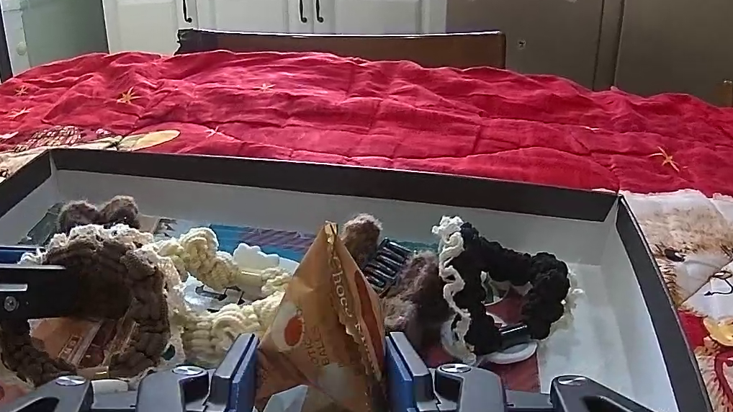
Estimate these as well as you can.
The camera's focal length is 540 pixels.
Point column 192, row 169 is 28 mm above the table.
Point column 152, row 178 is 22 mm above the table.
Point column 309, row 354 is 54 mm above the table.
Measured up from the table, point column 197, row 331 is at 20 mm.
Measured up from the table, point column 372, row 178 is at 30 mm.
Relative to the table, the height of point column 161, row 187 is 18 mm.
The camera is 147 mm above the table.
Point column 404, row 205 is 19 mm above the table.
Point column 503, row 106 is 0 mm above the table.
